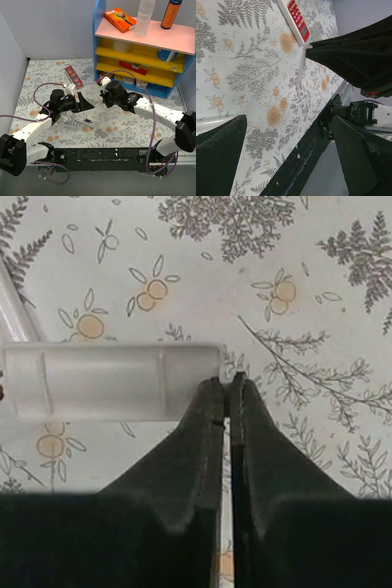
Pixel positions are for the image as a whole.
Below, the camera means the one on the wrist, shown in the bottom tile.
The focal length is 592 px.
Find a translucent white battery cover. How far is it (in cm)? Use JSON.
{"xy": [107, 381], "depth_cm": 14.8}
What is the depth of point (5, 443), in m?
0.284
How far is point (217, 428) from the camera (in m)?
0.110
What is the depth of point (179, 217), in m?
0.281
